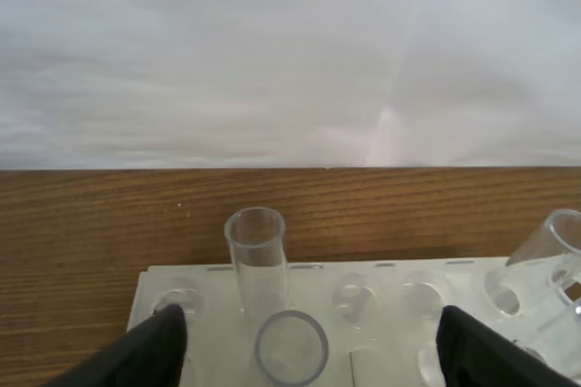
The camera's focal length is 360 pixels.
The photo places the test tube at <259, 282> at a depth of 132 mm.
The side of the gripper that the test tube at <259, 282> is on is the left.
